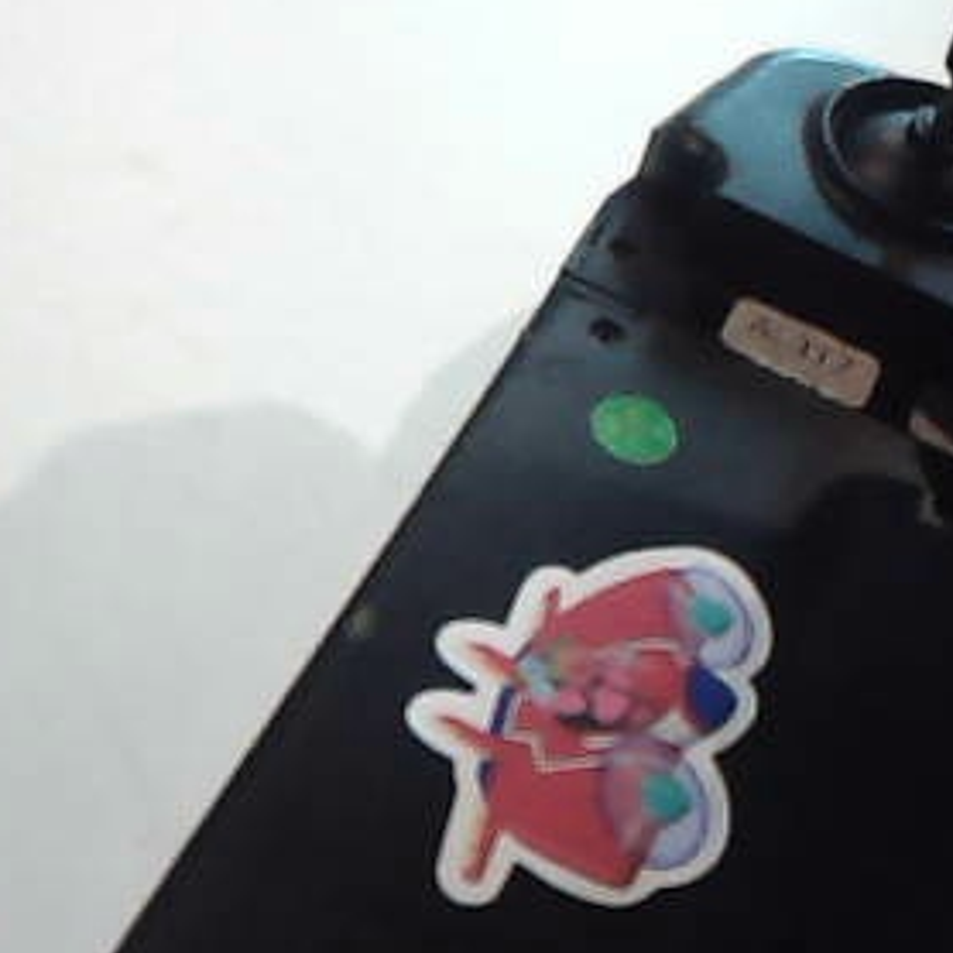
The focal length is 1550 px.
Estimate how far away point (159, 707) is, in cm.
17.3
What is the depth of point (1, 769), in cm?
16.4
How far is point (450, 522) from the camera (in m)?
0.167
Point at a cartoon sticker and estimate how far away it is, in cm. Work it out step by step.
Position in the image: (598, 714)
Edge pixels: (413, 726), (745, 726)
Apparent size = 745 - 413 = 332 px
True size ~ 3.4 cm
Distance = focal length * true size / apparent size = 1550 * 3.4 / 332 = 15.9 cm
